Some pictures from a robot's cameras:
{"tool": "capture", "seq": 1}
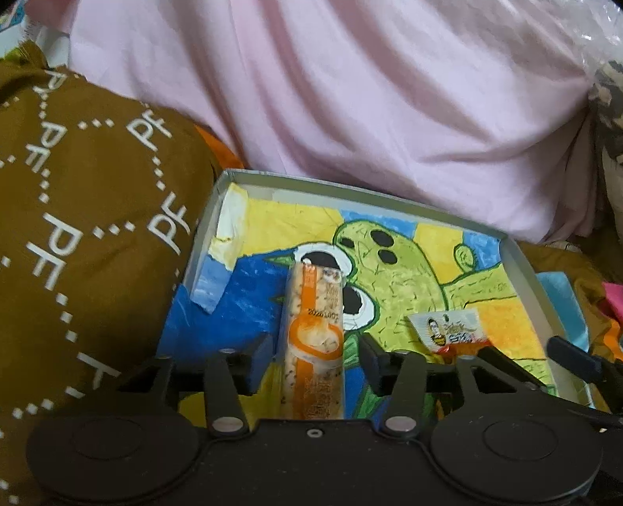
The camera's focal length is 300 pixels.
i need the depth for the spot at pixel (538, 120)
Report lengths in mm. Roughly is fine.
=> 300 mm
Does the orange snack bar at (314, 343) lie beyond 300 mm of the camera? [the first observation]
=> No
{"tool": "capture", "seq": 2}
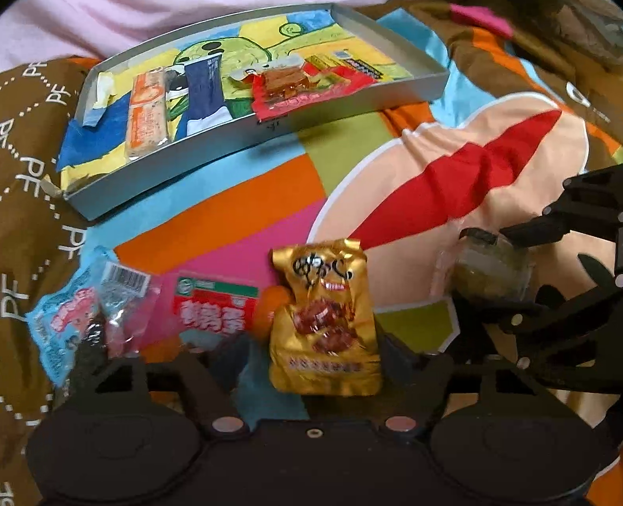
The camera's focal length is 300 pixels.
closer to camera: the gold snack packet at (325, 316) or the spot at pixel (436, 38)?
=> The gold snack packet at (325, 316)
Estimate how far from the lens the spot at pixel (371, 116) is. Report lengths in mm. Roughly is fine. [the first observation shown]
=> 277 mm
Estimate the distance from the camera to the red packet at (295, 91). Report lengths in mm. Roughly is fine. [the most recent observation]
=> 196 mm
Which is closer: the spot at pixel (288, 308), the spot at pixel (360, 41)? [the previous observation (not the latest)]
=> The spot at pixel (288, 308)
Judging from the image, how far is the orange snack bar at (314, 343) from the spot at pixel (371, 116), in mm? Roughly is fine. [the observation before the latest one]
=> 232 mm
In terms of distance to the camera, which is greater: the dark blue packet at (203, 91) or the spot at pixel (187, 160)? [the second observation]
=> The dark blue packet at (203, 91)
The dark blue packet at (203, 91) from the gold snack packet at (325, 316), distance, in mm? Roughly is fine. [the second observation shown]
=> 230 mm
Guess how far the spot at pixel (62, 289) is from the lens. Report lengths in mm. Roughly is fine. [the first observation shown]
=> 96 mm
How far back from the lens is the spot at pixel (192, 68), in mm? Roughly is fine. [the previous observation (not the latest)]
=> 229 mm
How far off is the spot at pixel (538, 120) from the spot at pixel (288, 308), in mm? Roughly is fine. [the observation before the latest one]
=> 429 mm
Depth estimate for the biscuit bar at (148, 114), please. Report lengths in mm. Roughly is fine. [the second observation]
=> 194 mm
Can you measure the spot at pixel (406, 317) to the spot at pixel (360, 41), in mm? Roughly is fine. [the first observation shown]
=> 286 mm
